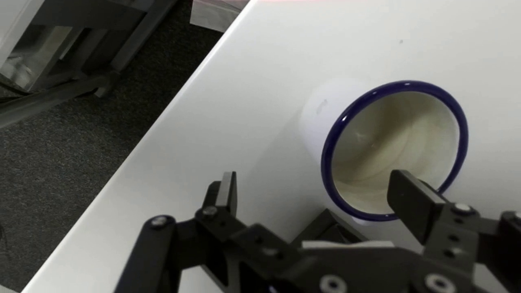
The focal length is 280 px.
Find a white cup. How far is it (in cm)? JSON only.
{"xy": [379, 128], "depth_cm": 24.3}
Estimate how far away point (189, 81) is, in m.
0.221
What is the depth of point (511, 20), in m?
0.228
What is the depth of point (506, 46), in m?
0.235
